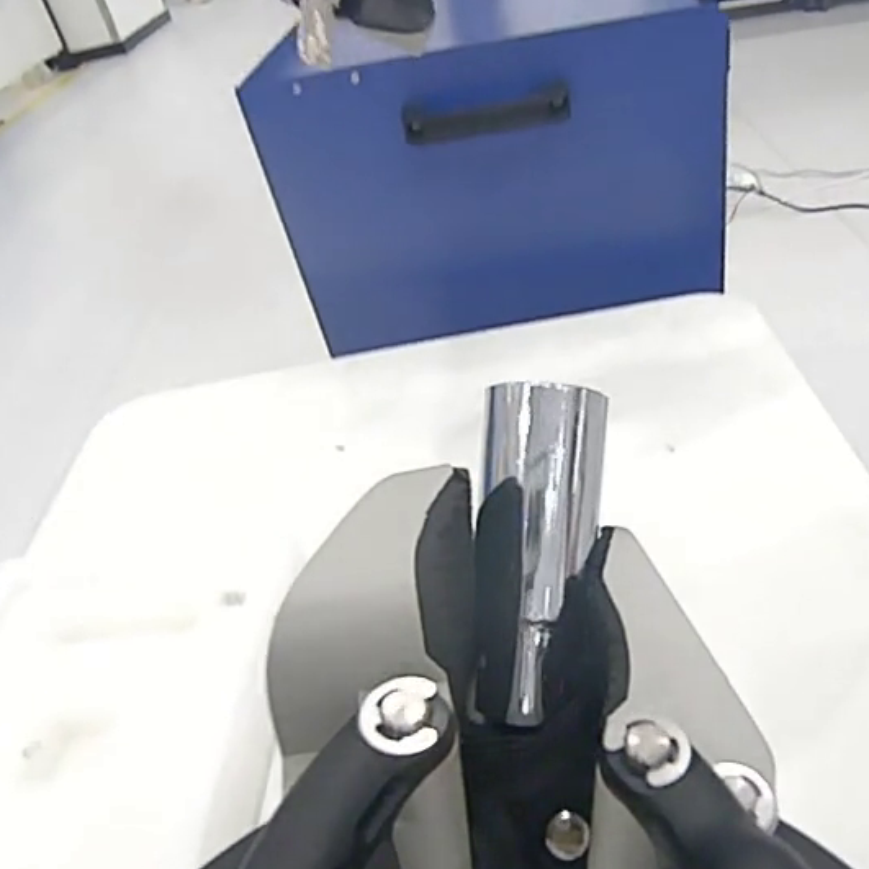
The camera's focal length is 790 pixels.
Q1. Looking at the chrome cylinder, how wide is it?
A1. approximately 1.7 centimeters

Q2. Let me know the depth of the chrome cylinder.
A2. approximately 12.3 centimeters

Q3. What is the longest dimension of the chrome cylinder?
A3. approximately 5.3 centimeters

